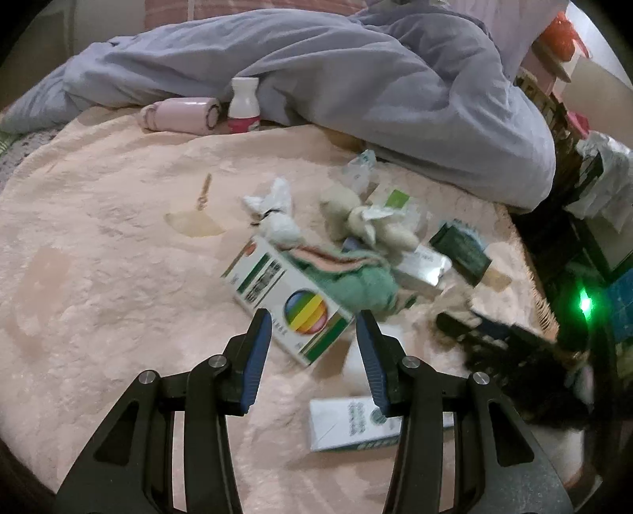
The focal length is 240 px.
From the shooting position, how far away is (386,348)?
8.7cm

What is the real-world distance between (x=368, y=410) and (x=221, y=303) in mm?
150

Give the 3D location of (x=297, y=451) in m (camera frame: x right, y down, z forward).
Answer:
(-0.012, 0.147, 0.141)

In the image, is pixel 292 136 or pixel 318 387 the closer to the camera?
pixel 318 387

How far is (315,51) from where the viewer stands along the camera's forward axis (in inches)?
9.20

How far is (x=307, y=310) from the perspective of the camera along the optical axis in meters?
0.174

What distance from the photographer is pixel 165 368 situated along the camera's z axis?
0.157 m

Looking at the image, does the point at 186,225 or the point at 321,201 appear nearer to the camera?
the point at 186,225

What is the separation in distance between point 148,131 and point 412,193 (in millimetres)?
447

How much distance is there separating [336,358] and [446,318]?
10.8cm

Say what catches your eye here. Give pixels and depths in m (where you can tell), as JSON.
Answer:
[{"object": "pink roll", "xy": [182, 115], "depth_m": 0.294}, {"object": "pink blanket", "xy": [99, 237]}, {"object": "grey duvet", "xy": [336, 79], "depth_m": 0.256}, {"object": "white bottle", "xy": [244, 105], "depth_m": 0.295}]

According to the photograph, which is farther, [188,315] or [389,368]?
[188,315]

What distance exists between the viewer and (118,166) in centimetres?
25.5

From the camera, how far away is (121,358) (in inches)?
5.78

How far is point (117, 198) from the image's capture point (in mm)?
231

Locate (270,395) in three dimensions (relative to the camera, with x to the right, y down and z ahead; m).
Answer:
(-0.034, 0.108, 0.166)

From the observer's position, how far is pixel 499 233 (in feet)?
0.996

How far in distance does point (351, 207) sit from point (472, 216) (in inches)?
8.38
